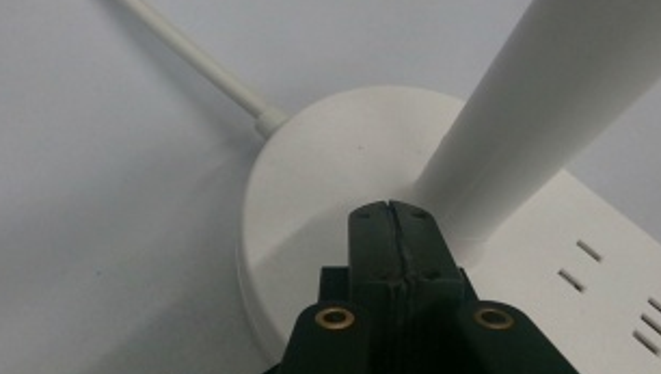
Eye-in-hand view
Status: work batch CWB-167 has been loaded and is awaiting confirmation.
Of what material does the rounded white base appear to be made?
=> It appears to be made of plastic.
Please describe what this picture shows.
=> A dark gripper with closed jaws is positioned over a white object with a rounded base, an upright post, a cable and several slots, resting on a pale surface.
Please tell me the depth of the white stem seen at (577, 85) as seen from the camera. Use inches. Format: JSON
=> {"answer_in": 2.7}
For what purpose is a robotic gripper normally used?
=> It is normally used to grasp and hold objects.
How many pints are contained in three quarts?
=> Six pints.
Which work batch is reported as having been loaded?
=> Work batch CWB-167.
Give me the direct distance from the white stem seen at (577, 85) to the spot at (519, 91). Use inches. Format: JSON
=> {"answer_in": 0.4}
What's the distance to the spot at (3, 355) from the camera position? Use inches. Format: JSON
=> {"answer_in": 4.6}
